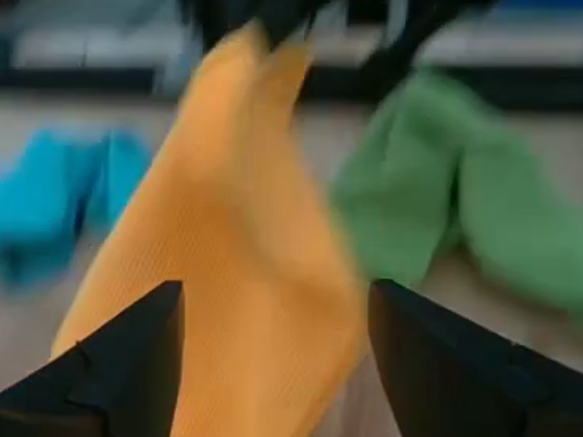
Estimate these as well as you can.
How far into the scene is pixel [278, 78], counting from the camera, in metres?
0.177 m

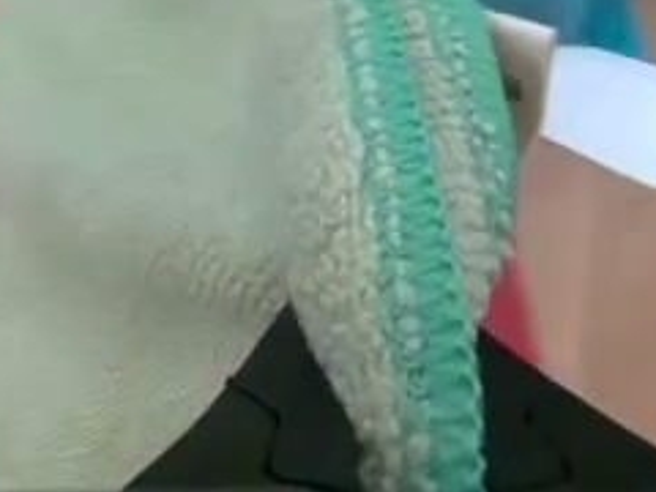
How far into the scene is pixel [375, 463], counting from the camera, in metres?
0.069 m

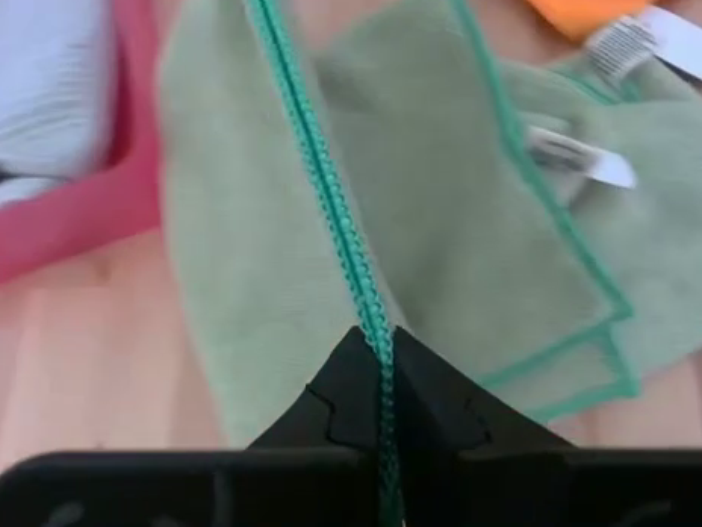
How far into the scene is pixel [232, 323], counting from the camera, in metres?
0.224 m

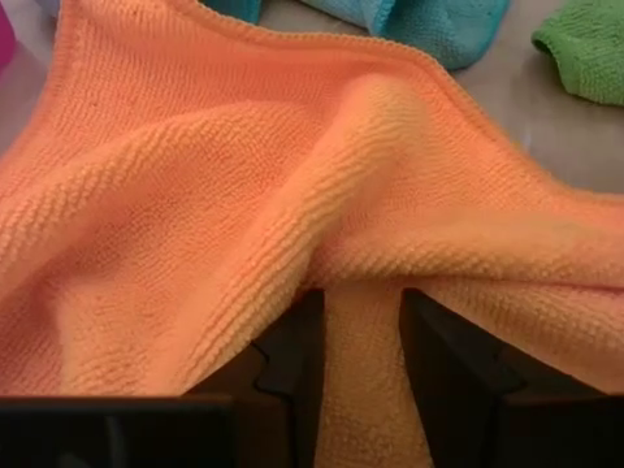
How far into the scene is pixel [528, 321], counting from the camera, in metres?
0.097 m

